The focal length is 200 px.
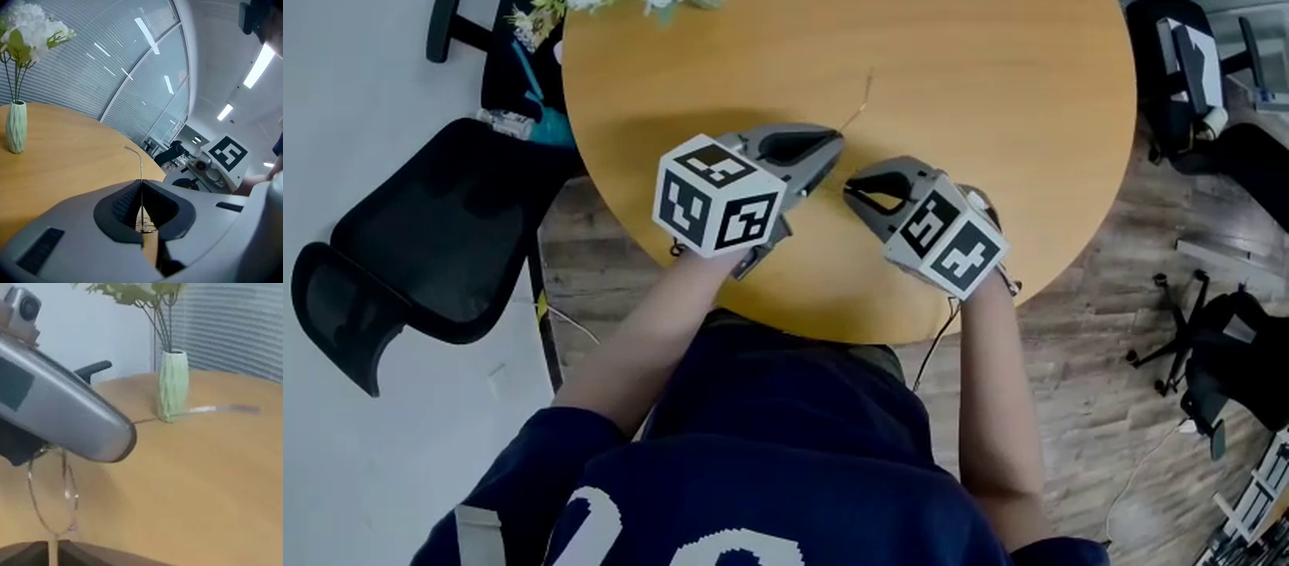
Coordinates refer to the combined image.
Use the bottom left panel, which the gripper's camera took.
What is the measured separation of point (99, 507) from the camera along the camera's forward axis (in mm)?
242

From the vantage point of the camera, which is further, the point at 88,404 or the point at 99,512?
the point at 99,512

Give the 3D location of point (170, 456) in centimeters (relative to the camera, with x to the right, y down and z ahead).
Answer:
(4.7, 4.9, 33.2)

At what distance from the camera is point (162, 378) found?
367 millimetres

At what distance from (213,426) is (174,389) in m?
0.11

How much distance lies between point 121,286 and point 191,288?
0.68 metres

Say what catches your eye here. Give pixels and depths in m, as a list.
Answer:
- round lens [53, 492]: 0.252 m

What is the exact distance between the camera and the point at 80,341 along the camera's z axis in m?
0.98

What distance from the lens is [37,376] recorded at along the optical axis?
0.246 ft

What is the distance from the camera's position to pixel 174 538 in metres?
0.22

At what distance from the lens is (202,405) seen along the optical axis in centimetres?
47.7

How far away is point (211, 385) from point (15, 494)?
1.758 feet

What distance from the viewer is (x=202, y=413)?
445 millimetres

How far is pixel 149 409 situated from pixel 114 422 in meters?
0.37

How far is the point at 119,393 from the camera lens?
525mm

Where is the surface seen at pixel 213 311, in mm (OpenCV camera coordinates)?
(290, -408, 755)

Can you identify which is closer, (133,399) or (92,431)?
(92,431)

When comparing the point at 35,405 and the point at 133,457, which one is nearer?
the point at 35,405
